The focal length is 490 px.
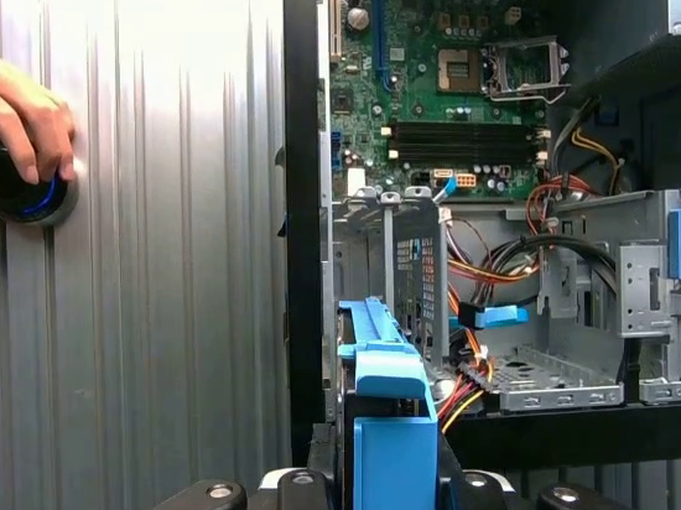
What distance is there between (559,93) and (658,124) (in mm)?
109

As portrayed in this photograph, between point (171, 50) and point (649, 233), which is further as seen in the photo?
point (171, 50)

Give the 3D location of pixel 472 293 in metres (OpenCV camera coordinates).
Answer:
(0.117, 0.035, 0.434)

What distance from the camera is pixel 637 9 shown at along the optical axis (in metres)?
0.354

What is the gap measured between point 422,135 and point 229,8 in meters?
0.212

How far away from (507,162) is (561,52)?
10.8 centimetres

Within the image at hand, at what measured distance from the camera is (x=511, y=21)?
0.455 meters

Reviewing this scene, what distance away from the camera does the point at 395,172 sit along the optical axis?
445 millimetres

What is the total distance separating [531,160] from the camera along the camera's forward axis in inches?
18.06

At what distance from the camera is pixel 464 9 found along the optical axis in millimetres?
454

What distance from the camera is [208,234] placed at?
0.444 metres

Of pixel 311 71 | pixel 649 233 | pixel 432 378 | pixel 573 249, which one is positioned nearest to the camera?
pixel 311 71

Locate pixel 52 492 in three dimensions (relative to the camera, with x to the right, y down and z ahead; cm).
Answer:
(-25.2, 20.7, 42.3)

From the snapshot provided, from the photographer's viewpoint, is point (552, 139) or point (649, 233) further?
point (552, 139)

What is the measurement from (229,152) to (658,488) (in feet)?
1.762

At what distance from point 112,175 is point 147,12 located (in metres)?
0.150

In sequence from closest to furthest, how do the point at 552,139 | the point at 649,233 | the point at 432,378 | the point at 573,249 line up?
the point at 432,378, the point at 649,233, the point at 573,249, the point at 552,139

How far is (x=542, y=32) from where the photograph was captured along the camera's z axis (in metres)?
0.458

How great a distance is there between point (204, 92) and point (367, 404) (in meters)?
0.395

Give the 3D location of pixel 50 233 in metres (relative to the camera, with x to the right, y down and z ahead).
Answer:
(-0.257, -0.019, 0.431)

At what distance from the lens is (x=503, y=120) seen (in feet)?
1.506

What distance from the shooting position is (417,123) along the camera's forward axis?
44.4 centimetres

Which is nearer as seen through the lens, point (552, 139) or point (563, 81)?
point (563, 81)
